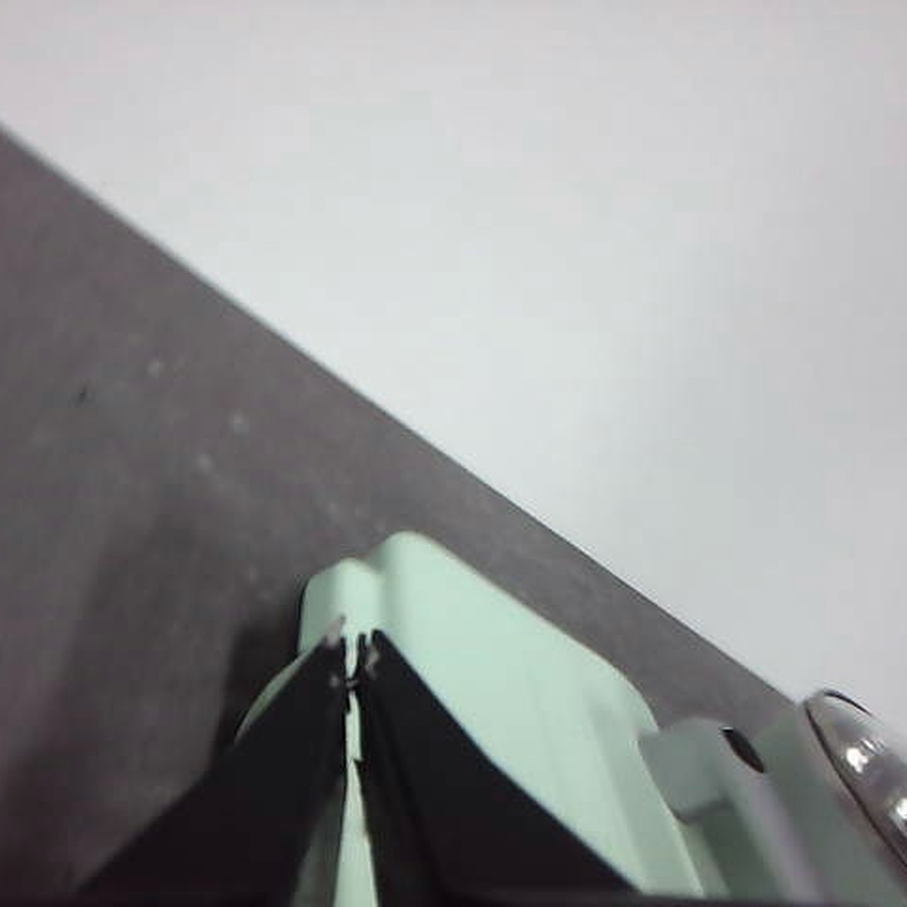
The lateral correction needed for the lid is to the right.
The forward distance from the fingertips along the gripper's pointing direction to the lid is 0.186 m.
